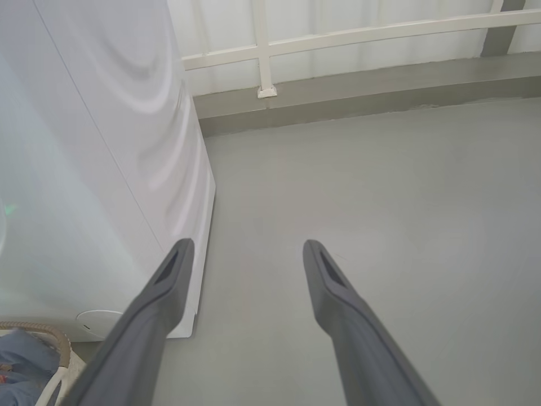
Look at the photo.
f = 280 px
distance between the surface at column 438, row 258 and the surface at column 249, row 248 ... 38 cm
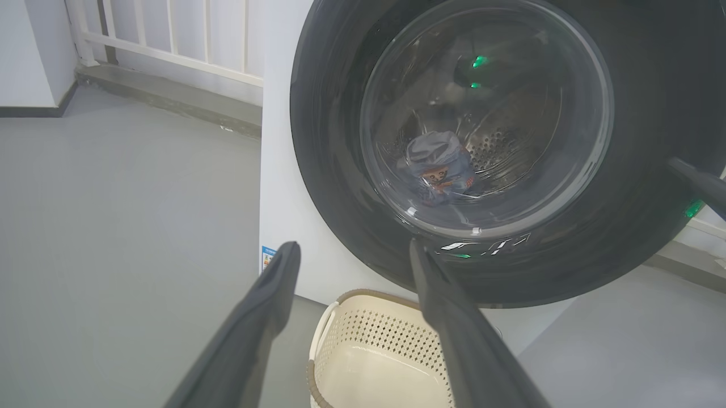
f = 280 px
distance between the surface at column 233, row 67 and the surface at column 75, row 56 ... 83 cm
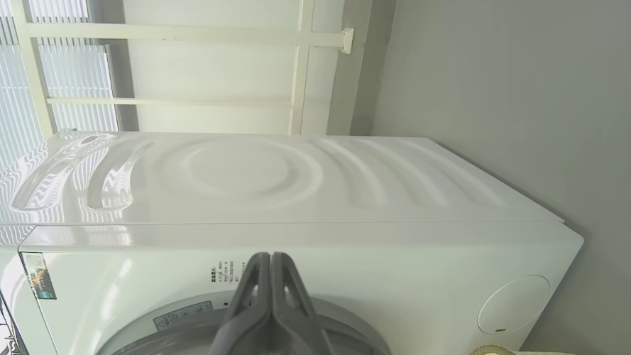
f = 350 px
distance between the surface at column 94, row 289 and the surface at column 208, row 185 ... 22 cm
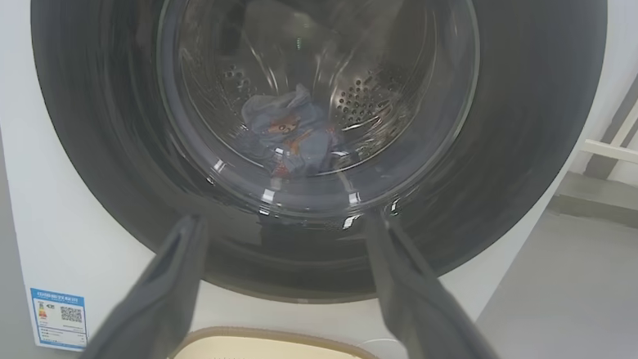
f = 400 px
distance between the surface at column 67, row 116 and the surface at column 136, row 100 ... 6 cm
